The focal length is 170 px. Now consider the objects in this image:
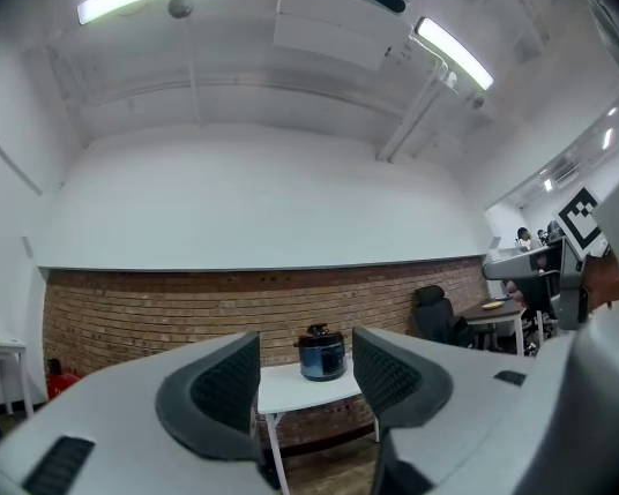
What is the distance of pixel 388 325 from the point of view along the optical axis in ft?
4.44

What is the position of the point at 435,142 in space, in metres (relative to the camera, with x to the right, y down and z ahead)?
(1.919, -1.579, 2.071)

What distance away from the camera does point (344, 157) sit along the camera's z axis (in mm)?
1840

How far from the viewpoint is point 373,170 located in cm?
189.0

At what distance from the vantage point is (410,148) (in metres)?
2.19

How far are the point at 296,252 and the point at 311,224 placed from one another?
271 millimetres

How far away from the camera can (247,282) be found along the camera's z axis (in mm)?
1226

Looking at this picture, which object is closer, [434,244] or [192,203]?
[192,203]

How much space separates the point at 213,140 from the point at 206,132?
190 mm

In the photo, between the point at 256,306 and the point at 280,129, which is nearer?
the point at 256,306

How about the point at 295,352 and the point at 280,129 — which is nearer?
the point at 295,352

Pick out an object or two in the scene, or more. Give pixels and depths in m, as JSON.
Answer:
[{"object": "cooker", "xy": [321, 354], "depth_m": 0.762}]

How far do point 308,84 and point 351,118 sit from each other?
65.3cm

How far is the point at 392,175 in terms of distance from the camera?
194.7 cm

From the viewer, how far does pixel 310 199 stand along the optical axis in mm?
1474

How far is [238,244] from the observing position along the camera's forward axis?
1170 millimetres

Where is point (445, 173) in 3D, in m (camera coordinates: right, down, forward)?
(2.368, -1.276, 2.472)

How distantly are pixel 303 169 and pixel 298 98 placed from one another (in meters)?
0.84
